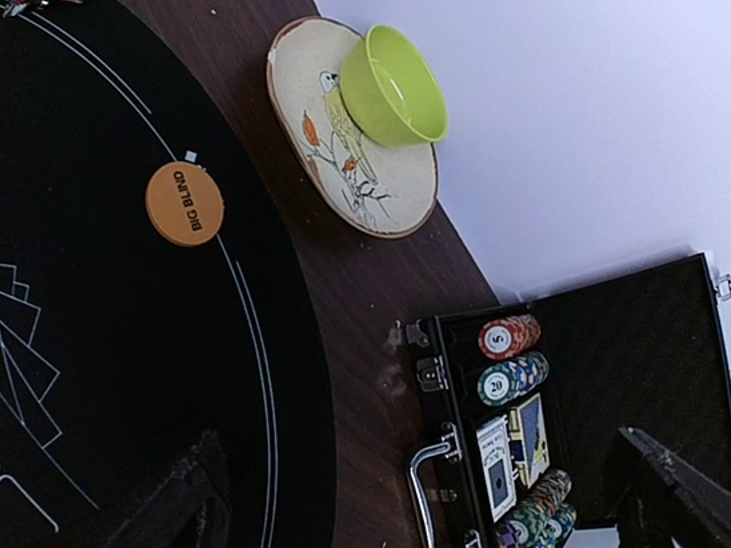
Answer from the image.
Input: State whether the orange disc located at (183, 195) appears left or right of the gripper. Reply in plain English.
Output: To bring the tool in line with the orange disc located at (183, 195), nudge it left.
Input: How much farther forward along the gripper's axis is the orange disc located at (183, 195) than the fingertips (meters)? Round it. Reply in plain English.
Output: The gripper's remaining advance to be level with the orange disc located at (183, 195) is 0.15 meters.
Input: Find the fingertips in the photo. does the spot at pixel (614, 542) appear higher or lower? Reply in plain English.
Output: In the photo, the spot at pixel (614, 542) appears lower than the fingertips.
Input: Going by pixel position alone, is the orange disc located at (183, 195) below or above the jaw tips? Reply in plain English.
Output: In the photo, the orange disc located at (183, 195) is above the jaw tips.
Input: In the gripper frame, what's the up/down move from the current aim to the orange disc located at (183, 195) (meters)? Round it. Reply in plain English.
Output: In the wrist camera image, the vertical offset of the orange disc located at (183, 195) from the gripper's pointing line is 0.01 meters up.
